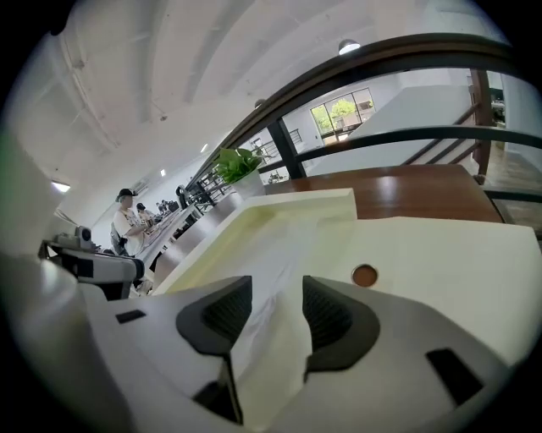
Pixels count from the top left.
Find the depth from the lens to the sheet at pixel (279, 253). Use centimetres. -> About 19.9 cm.
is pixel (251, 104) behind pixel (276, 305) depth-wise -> Yep.
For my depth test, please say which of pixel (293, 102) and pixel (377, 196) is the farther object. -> Pixel (293, 102).
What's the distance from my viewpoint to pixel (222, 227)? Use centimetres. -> About 24.1 cm.
